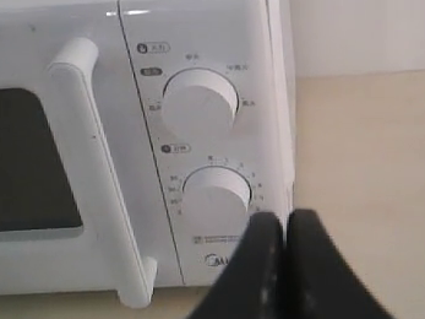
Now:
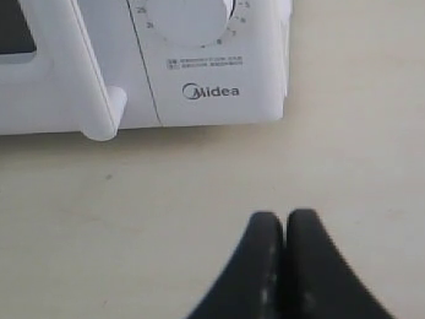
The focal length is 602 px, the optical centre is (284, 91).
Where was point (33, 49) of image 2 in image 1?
[80, 224]
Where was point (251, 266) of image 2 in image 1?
on the gripper
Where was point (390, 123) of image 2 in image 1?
[381, 279]
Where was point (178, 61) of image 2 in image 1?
[202, 238]
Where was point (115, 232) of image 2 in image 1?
out of view
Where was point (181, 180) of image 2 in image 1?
out of view
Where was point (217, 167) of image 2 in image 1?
out of view
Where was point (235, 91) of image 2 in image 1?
hidden
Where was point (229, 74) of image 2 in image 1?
hidden
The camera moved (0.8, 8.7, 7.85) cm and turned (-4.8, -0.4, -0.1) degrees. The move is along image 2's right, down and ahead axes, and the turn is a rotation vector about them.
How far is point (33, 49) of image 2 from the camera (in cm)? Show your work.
Same point in image 1: (80, 224)
Lens distortion: small
With the camera's turn undone = (80, 224) rotated by (4.8, 0.4, 0.1) degrees = (87, 171)
Parallax in y = 171 − 49 = 122 px
Pixels from centre = 171 − 91 = 80 px
Depth = (focal length × move down − pixels from centre × move ahead) / parallax = (602 × 8.7 − 80 × 7.85) / 122 = (5237.4 − 628) / 122 = 4609.4 / 122 = 37.8 cm
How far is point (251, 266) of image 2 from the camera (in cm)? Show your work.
Same point in image 1: it moves with the camera, so can't triangulate
Depth by eye ≈ 9.3 cm
